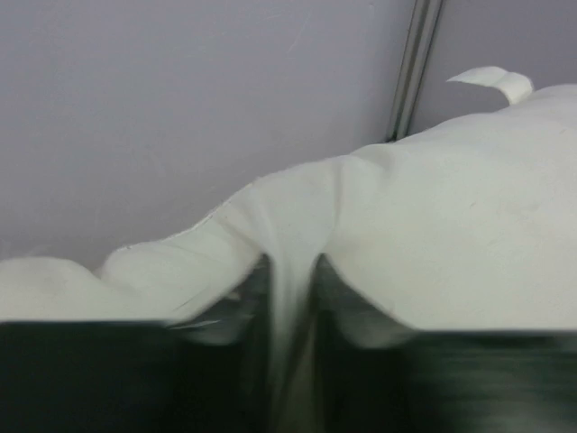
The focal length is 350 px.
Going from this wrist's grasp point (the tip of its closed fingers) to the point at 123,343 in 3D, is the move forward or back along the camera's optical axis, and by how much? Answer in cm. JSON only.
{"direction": "back", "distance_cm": 10.9}

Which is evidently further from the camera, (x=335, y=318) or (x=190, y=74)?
(x=190, y=74)

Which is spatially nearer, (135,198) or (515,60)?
(135,198)

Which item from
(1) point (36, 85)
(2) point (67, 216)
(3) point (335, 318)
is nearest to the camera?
(3) point (335, 318)

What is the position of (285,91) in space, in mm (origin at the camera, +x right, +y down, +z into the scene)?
(-8, -136, 381)

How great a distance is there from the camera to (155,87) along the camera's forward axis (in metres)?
0.276

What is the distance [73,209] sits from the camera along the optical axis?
282 millimetres

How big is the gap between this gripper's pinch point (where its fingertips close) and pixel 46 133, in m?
0.207

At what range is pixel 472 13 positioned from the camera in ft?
1.459

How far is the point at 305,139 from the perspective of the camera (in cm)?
45.2

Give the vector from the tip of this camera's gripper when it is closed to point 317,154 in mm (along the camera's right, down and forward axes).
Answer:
(33, -106, 342)

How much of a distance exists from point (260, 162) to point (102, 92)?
19.2 cm

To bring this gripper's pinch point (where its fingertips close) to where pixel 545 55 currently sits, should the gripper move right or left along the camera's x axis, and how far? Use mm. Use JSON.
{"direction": "right", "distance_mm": 301}

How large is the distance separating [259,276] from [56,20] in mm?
214

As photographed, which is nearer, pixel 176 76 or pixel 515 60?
pixel 176 76

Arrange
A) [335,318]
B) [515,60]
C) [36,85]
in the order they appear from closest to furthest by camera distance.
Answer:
[335,318], [36,85], [515,60]

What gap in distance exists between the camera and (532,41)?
0.417 meters

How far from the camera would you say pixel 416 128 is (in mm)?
595

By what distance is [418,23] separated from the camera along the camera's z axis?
0.479 m

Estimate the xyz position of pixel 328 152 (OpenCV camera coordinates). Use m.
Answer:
(0.051, -0.092, 0.508)

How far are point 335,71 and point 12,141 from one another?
0.332 m

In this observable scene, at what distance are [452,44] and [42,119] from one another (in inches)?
19.42

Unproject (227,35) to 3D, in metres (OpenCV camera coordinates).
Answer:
(-0.055, -0.153, 0.296)

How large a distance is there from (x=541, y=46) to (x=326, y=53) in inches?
10.17

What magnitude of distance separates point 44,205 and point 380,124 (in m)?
0.479

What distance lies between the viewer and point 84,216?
0.291 metres

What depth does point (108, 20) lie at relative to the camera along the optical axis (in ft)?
0.751
